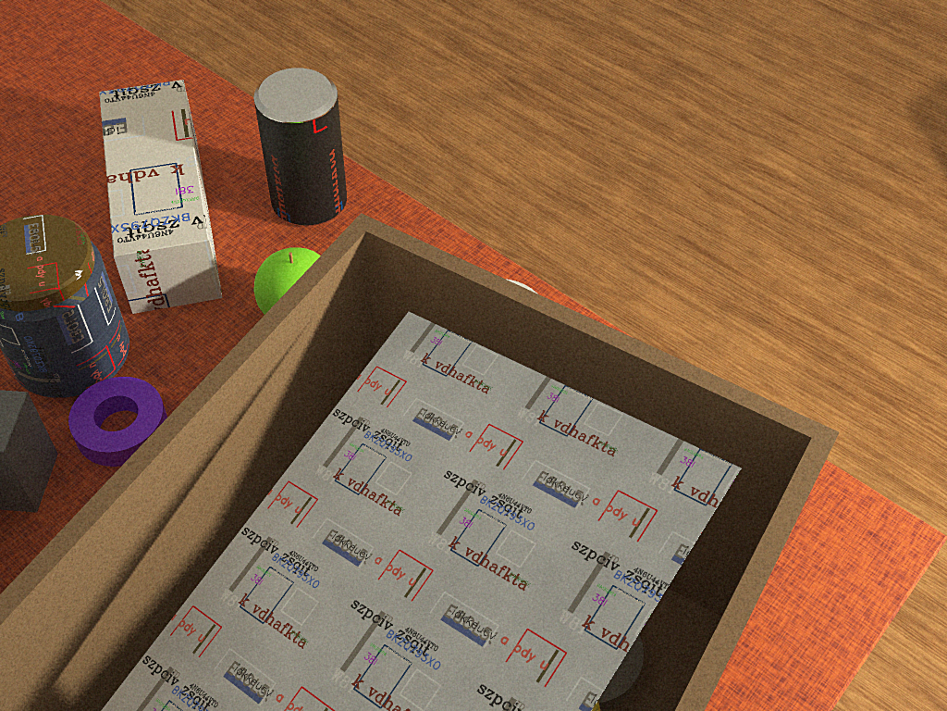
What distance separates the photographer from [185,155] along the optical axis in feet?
3.047

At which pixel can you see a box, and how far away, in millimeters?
(157, 197), 898 millimeters

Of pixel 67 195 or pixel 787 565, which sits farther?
pixel 67 195

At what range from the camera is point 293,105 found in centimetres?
88.8

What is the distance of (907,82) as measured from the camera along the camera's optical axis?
2.317 meters

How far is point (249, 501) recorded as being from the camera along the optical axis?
68.7 centimetres

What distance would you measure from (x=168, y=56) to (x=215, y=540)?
620mm

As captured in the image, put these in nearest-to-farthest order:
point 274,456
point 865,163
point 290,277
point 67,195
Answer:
1. point 274,456
2. point 290,277
3. point 67,195
4. point 865,163

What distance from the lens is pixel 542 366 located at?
0.669m

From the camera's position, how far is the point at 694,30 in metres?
2.412

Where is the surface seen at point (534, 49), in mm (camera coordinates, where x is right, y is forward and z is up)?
(126, 2360, 636)

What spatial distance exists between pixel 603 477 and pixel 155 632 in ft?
0.930

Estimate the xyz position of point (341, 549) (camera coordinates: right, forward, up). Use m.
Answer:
(-0.067, 0.573, -0.098)

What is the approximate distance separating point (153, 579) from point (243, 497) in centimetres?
7.8

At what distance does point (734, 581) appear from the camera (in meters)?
0.719

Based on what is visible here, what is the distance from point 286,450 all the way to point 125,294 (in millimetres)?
299

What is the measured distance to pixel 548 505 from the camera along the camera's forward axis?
1.815 feet

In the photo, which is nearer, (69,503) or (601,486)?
(601,486)
